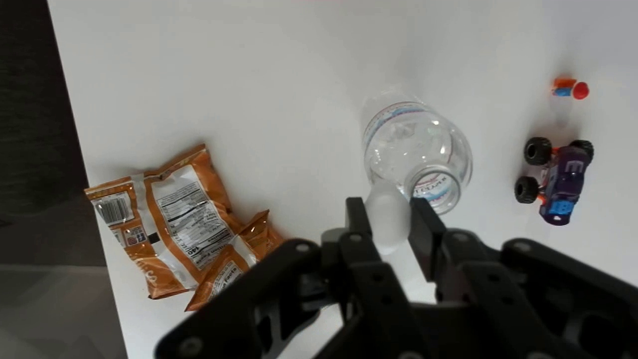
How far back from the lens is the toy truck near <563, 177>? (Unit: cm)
Roughly 33 cm from the viewpoint.
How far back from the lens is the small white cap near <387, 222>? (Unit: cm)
Roughly 17 cm from the viewpoint.
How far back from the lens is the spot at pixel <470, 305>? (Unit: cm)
Roughly 9 cm from the viewpoint.
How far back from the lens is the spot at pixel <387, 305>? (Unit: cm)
Roughly 9 cm from the viewpoint.
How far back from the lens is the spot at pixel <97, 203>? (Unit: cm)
Roughly 36 cm from the viewpoint.
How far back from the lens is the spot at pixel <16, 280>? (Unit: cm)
Roughly 123 cm from the viewpoint.
